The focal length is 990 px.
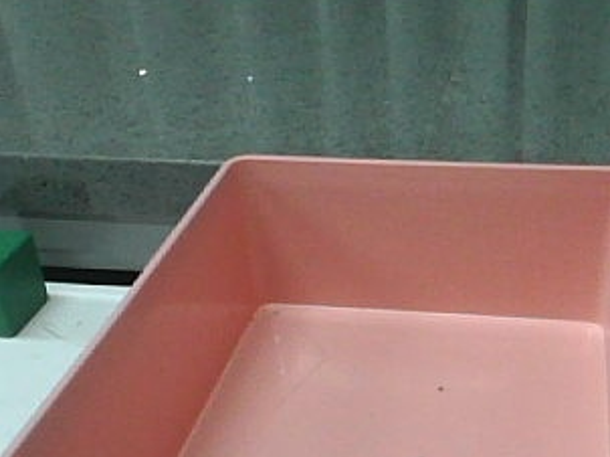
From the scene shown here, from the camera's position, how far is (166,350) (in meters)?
0.494

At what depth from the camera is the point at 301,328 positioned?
0.606 meters

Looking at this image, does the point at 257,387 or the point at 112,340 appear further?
the point at 257,387

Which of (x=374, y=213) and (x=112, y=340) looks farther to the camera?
(x=374, y=213)

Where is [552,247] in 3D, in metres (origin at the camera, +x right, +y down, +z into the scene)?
(0.144, 0.011, 0.570)

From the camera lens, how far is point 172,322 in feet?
1.646

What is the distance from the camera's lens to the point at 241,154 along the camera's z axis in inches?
24.63

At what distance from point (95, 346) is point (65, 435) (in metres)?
0.042

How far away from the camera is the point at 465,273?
1.938ft

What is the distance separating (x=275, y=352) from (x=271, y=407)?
0.051 m

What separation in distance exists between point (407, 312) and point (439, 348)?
0.044 meters

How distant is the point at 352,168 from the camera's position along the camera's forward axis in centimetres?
57.6

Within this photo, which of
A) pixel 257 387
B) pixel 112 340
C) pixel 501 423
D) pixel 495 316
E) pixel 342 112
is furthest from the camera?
pixel 342 112

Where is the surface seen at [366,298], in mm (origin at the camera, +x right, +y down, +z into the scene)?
(38, 43, 615)

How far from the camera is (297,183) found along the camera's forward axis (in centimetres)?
58.8

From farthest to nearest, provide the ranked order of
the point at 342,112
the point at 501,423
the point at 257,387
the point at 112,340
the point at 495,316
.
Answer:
the point at 342,112 → the point at 495,316 → the point at 257,387 → the point at 501,423 → the point at 112,340

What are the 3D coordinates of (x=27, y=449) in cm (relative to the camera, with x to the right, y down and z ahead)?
(-10.4, 8.3, 37.9)

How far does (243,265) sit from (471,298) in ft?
0.458

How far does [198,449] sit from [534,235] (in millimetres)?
225

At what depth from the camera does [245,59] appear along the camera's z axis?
2.607 ft

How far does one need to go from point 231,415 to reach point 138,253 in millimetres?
172

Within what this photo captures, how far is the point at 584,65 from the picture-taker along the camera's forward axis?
73.7 cm

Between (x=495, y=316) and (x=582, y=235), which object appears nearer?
(x=582, y=235)
